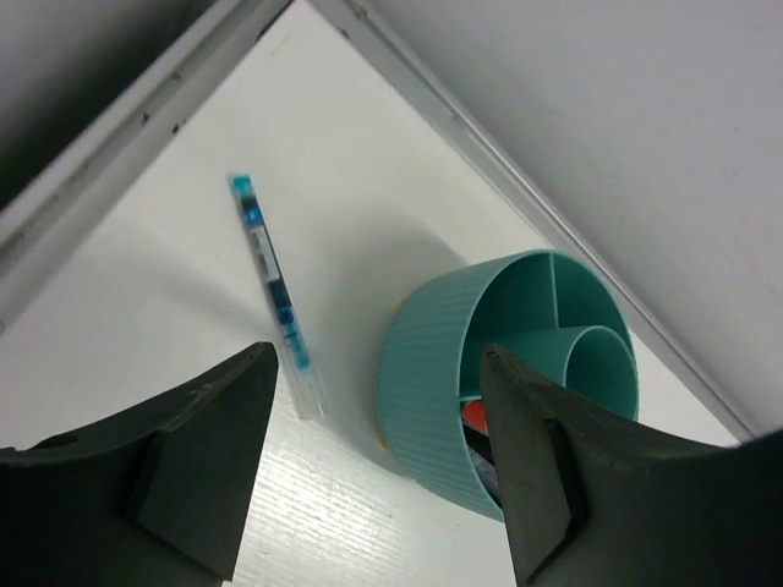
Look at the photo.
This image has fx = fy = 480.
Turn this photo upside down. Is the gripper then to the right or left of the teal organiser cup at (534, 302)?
right

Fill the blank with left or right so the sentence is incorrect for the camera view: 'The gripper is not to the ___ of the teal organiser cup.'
left

